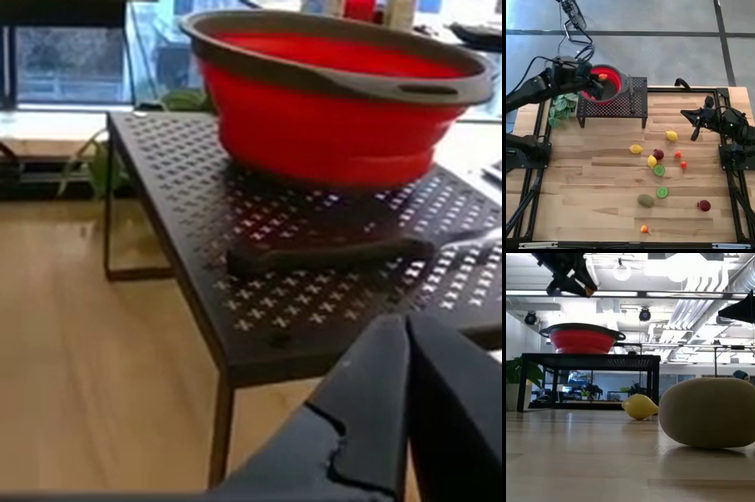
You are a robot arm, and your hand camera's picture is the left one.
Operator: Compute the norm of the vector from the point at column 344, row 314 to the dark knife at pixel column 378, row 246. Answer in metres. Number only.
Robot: 0.058
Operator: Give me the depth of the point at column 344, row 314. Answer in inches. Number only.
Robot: 11.9
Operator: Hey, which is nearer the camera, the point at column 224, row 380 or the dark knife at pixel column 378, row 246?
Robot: point at column 224, row 380
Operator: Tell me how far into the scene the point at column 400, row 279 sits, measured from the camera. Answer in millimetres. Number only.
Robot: 334
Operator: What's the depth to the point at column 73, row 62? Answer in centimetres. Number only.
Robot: 357.5
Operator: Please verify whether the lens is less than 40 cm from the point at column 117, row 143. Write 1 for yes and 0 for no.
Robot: 0
